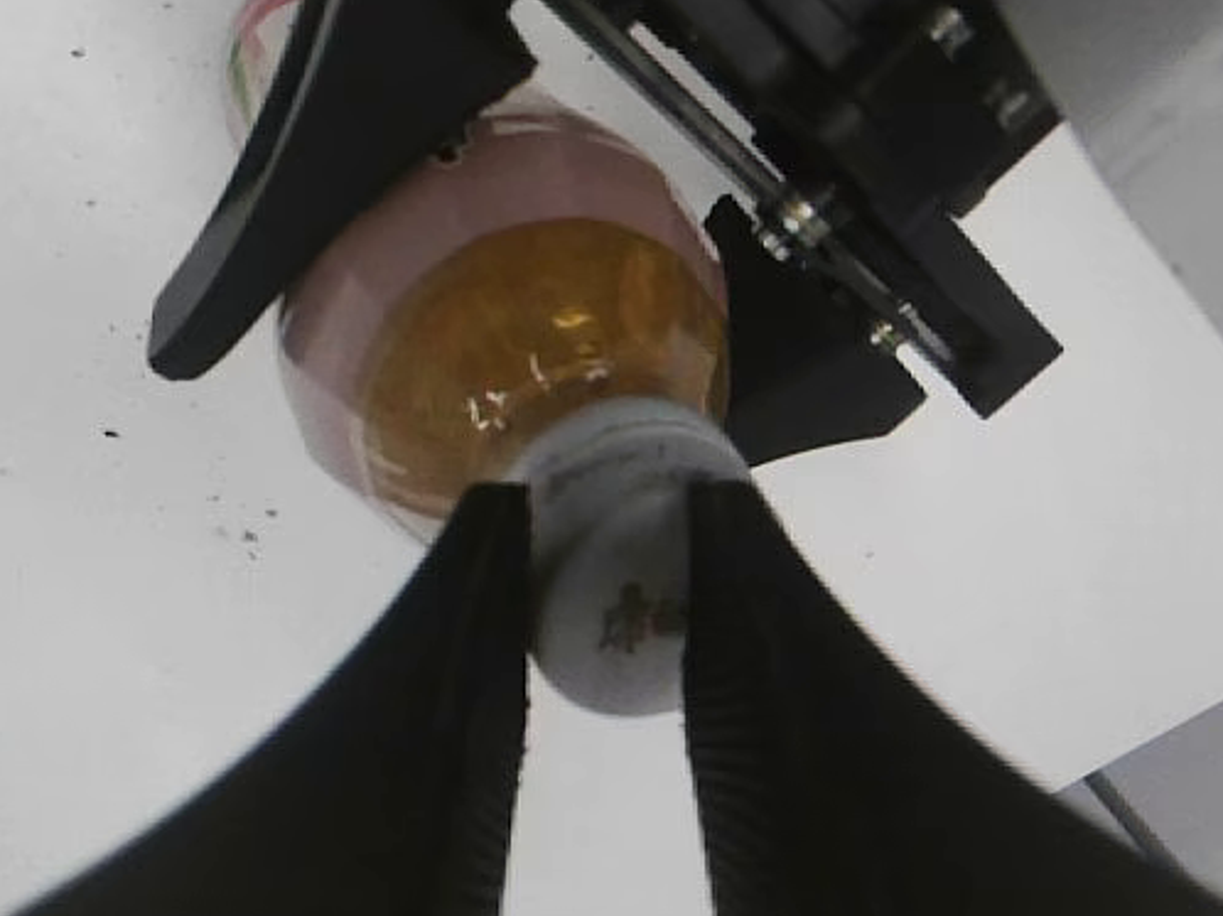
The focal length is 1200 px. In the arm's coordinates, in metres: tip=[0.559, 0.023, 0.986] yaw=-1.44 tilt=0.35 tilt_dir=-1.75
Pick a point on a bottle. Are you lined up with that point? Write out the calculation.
Bottle: at (499, 315)
Going straight down, the gripper lands at: (613, 585)
Offset right in the image ≈ -0.004 m
Offset up in the image ≈ 0.019 m
Image right, in the arm's axes = (cos(yaw), sin(yaw)) = (cos(-1.44), sin(-1.44)) = (0.130, -0.991)
Image up, in the arm's axes = (-sin(yaw), cos(yaw)) = (0.991, 0.130)
Move = offset right × image right + offset up × image up = -0.004 × (0.130, -0.991) + 0.019 × (0.991, 0.130) = (0.018, 0.006) m
New position = tip + move = (0.559, 0.023) + (0.018, 0.006) = (0.577, 0.029) m
Length of the move = √(0.018² + 0.006²) = 0.019 m
Lined up (within 0.02 m)? 0.019 < 0.02, so yes
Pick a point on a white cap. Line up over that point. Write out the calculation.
White cap: at (615, 602)
Going straight down, the gripper lands at: (613, 585)
Offset right in the image ≈ -0.002 m
Offset up in the image ≈ 0.005 m
Image right, in the arm's axes = (cos(yaw), sin(yaw)) = (cos(-1.44), sin(-1.44)) = (0.130, -0.991)
Image up, in the arm's axes = (-sin(yaw), cos(yaw)) = (0.991, 0.130)
Move = offset right × image right + offset up × image up = -0.002 × (0.130, -0.991) + 0.005 × (0.991, 0.130) = (0.005, 0.003) m
New position = tip + move = (0.559, 0.023) + (0.005, 0.003) = (0.564, 0.026) m
Length of the move = √(0.005² + 0.003²) = 0.006 m
Already lined up (within 0.02 m)? 0.006 < 0.02, so yes
